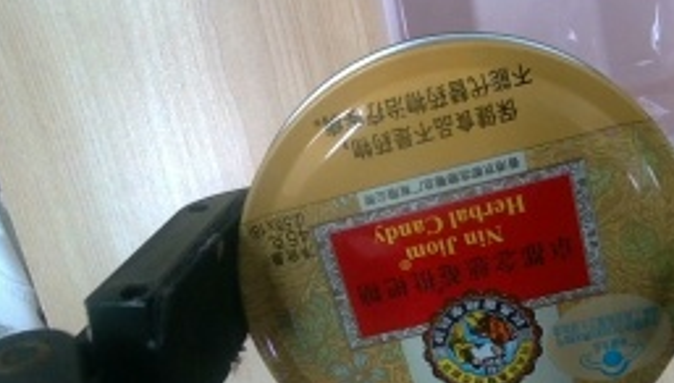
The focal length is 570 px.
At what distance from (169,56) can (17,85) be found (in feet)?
0.230

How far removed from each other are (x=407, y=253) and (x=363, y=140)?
17 mm

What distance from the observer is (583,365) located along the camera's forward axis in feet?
0.269

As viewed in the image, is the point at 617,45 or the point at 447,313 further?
the point at 617,45

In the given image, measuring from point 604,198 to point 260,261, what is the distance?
5.0 cm

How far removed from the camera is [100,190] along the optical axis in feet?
0.926

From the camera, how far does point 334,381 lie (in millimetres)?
88

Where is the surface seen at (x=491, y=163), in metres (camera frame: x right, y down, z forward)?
(0.021, -0.004, 0.076)

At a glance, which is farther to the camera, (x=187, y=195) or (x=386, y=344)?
(x=187, y=195)

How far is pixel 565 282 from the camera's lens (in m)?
0.079

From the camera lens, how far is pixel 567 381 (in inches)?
3.26

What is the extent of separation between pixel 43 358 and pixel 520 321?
2.40 inches

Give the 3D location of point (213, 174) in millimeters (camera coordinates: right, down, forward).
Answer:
(-57, -8, 279)

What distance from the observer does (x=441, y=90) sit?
0.246 feet

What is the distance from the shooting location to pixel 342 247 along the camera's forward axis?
0.082 metres

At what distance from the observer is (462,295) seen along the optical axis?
8.1 centimetres

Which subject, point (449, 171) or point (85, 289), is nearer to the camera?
point (449, 171)

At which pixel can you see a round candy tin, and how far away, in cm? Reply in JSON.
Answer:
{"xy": [473, 255], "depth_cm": 7.9}
